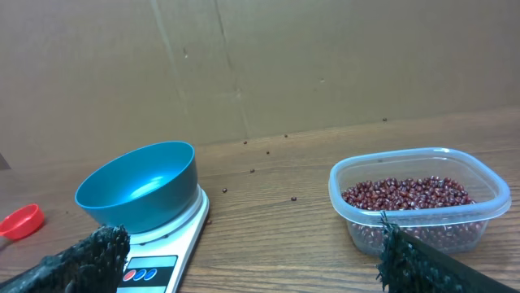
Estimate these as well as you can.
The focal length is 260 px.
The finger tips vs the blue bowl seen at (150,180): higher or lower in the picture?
lower
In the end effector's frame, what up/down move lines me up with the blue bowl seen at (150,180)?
down: 17.2 cm
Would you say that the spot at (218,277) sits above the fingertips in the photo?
nope
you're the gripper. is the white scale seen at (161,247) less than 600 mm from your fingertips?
yep
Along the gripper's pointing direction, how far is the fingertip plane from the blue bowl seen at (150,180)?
31.5 cm
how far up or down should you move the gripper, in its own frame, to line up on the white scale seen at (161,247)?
down: 19.1 cm
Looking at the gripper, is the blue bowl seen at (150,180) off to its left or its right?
left
